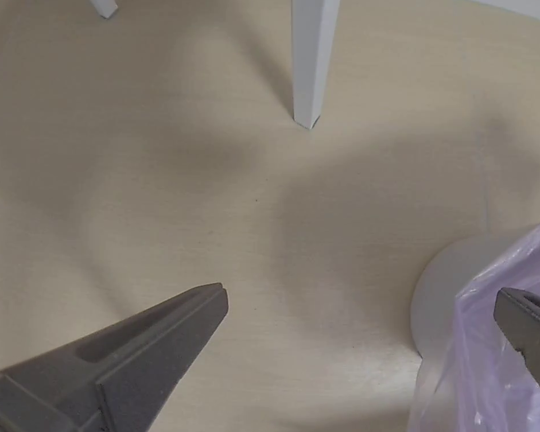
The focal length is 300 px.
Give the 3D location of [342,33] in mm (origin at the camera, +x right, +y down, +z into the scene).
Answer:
(93, -258, 362)

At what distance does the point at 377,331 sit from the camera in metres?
0.330

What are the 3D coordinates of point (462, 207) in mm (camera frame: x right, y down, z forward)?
(242, -1, 329)

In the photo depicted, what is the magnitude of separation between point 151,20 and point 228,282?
384 mm

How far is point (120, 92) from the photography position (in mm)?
385

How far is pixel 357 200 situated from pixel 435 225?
0.104 metres

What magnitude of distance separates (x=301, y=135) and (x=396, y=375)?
313mm

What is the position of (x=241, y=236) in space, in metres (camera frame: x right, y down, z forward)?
(-0.032, 0.023, 0.353)

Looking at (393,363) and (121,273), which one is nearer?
(393,363)

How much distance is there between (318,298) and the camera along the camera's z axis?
340mm

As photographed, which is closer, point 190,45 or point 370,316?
point 370,316

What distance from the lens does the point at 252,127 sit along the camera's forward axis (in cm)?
36.2

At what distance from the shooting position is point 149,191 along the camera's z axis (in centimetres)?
36.8

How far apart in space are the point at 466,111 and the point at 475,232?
6.81 inches

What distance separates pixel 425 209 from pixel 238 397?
316 millimetres

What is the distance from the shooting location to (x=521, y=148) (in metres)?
0.323

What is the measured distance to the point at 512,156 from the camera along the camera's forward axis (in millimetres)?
324

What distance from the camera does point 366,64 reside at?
0.355m

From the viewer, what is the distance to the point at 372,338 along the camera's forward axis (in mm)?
330

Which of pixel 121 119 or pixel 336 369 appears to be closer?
pixel 336 369

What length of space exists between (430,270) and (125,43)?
51.2cm
